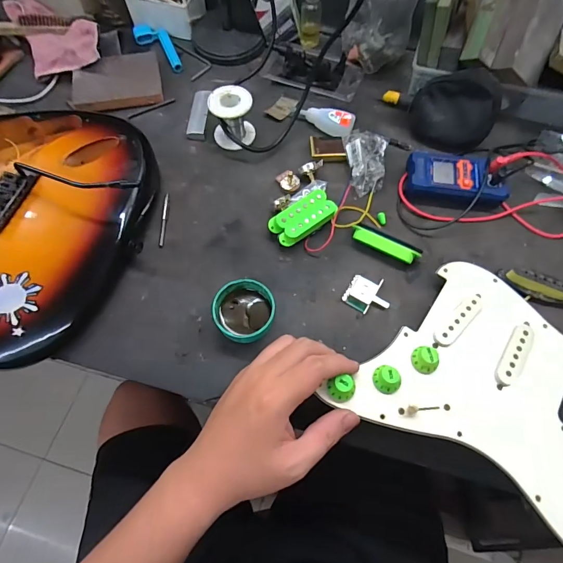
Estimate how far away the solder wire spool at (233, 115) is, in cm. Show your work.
Endpoints: (231, 84), (231, 151)
True size ≈ 8.5 cm
Apparent size = 151 − 84 = 67 px
Focal length ≈ 370 px
Depth = focal length × true size / apparent size = 370 × 8.5 / 67 = 46.9 cm
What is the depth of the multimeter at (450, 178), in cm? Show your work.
Endpoints: (406, 179), (509, 189)
True size ≈ 12.4 cm
Apparent size = √((509 − 406)² + (189 − 179)²) = 103 px
Depth = focal length × true size / apparent size = 370 × 12.4 / 103 = 44.5 cm
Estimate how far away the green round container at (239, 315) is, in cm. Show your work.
Endpoints: (243, 278), (243, 343)
True size ≈ 6.7 cm
Apparent size = 343 − 278 = 65 px
Depth = focal length × true size / apparent size = 370 × 6.7 / 65 = 38.1 cm
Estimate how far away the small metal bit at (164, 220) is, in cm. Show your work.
Endpoints: (167, 193), (161, 248)
True size ≈ 6.6 cm
Apparent size = √((167 − 161)² + (248 − 193)²) = 55 px
Depth = focal length × true size / apparent size = 370 × 6.6 / 55 = 44.4 cm
